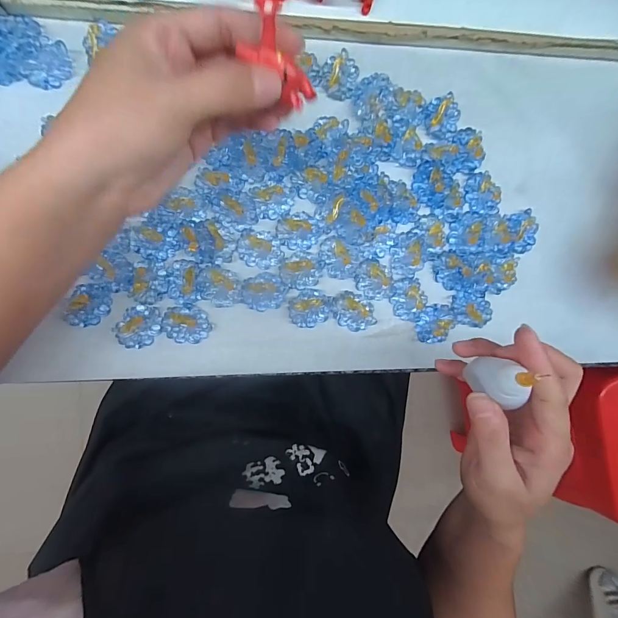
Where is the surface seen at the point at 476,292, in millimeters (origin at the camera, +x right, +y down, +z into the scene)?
(145, -14, 297)

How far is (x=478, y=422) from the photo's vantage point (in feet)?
0.656

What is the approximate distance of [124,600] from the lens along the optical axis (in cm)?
16.8

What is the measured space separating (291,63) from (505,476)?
0.821 feet

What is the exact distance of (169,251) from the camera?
27.7cm

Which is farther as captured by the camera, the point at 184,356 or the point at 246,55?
the point at 184,356

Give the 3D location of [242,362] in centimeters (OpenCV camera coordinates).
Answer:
(-5.6, 4.5, 28.8)

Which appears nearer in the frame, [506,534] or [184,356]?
[506,534]

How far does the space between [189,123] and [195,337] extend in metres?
0.169

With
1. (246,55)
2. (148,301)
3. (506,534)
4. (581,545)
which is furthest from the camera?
(581,545)

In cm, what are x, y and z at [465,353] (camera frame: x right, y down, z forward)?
(10.1, 2.8, 22.1)

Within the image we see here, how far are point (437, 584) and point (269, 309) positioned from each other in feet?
0.865

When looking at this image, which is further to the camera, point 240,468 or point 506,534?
point 240,468

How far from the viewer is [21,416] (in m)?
0.470

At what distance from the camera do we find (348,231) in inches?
11.30

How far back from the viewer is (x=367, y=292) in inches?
11.63

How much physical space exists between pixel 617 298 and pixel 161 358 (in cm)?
41.3

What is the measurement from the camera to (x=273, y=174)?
0.277 metres

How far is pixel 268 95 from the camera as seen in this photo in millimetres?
163

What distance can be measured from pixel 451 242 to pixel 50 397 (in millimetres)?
571

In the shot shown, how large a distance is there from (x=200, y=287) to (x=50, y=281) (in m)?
0.105

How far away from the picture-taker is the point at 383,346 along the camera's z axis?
298 mm

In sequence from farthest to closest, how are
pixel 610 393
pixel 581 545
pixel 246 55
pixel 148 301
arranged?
pixel 581 545 → pixel 610 393 → pixel 148 301 → pixel 246 55
